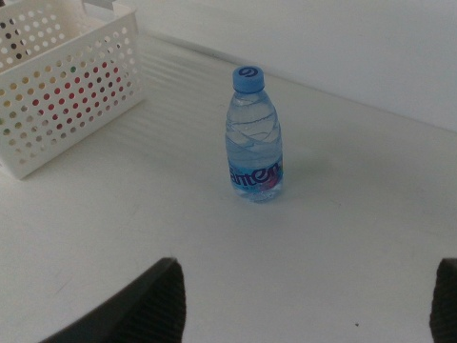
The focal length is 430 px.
L/R of the bottle at (x=254, y=152) w.r.t. gripper ... Left
range to the bottle at (x=254, y=152) ... 47.0 cm
